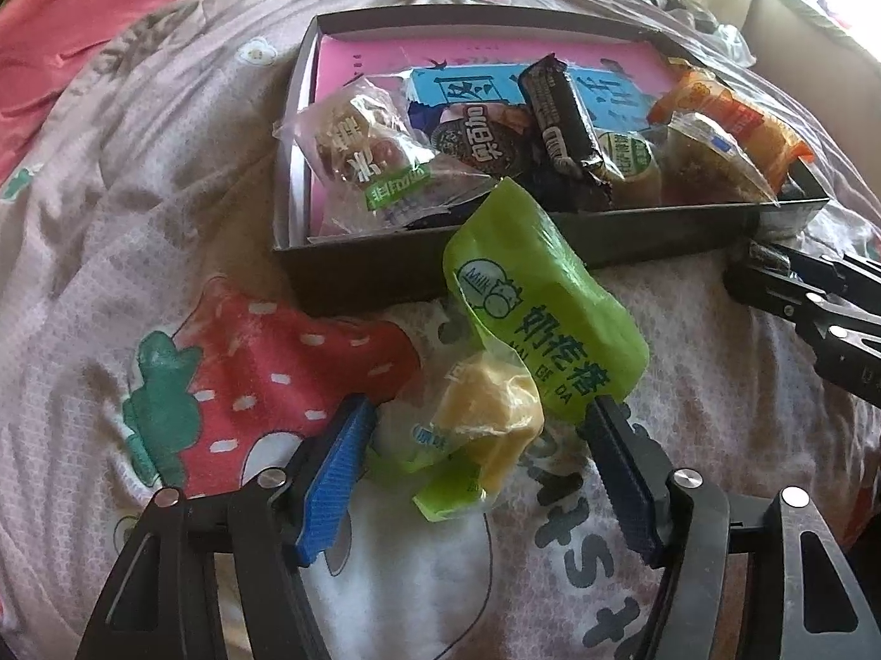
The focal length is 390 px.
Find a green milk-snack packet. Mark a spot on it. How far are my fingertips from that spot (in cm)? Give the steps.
Where the fingertips would meet: at (483, 400), depth ≈ 13.1 cm
Green milk-snack packet: at (543, 302), depth ≈ 11.1 cm
Ahead = object depth - fingertip depth = 11.1 - 13.1 = -2.0 cm
Right of the fingertips ≈ 1.7 cm
Down from the fingertips ≈ -3.4 cm
Distance = √(ahead² + right² + down²) = √((-2.0)² + 1.7² + (-3.4)²) = 4.3 cm
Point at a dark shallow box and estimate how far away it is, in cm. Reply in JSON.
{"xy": [355, 274], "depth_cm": 11.5}
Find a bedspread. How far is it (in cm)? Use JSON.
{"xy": [271, 372], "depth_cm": 9.9}
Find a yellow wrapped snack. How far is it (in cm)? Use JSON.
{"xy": [486, 410], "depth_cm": 9.7}
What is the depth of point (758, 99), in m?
0.291
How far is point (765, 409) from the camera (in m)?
0.133
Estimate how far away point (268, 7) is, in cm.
27.4
